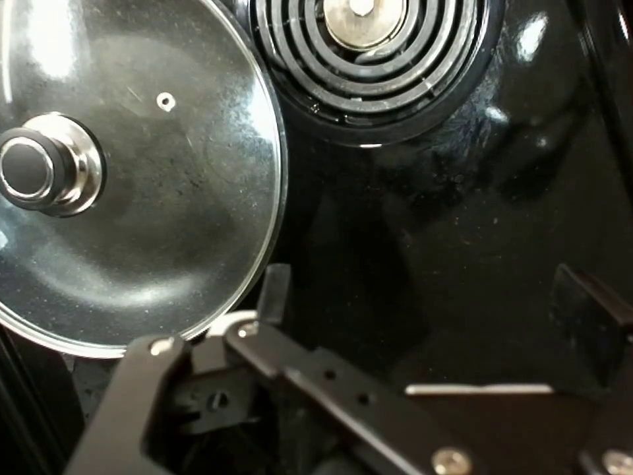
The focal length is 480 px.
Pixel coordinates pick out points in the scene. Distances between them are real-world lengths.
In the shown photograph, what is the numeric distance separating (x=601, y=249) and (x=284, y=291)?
0.943 ft

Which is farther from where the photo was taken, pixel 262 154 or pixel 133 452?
pixel 262 154

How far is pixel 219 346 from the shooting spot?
116 millimetres

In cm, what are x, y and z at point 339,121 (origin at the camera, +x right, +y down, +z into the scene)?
(1.7, -8.6, 35.9)

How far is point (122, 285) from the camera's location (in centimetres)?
36.3

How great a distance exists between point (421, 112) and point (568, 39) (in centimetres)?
10.5

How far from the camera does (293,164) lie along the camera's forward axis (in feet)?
1.22

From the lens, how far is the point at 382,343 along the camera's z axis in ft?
1.25

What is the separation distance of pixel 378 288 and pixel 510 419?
11.34 inches

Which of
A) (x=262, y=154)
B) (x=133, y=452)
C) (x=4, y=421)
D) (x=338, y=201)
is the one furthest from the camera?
(x=4, y=421)

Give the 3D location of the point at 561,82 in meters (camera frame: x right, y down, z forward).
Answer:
(0.166, -0.105, 0.321)

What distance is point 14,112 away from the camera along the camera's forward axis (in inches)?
13.68

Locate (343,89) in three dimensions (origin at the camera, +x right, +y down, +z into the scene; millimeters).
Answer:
(20, -108, 351)

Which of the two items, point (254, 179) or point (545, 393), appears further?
point (254, 179)

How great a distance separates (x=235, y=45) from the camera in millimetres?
290

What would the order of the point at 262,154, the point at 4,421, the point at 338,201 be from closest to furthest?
the point at 262,154, the point at 338,201, the point at 4,421

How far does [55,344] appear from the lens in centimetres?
34.5

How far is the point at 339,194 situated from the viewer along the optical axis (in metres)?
0.37

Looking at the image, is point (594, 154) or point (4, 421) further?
point (4, 421)

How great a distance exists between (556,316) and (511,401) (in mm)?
76

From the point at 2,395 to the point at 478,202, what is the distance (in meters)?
0.45

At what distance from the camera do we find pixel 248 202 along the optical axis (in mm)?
317

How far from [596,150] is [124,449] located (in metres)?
0.34
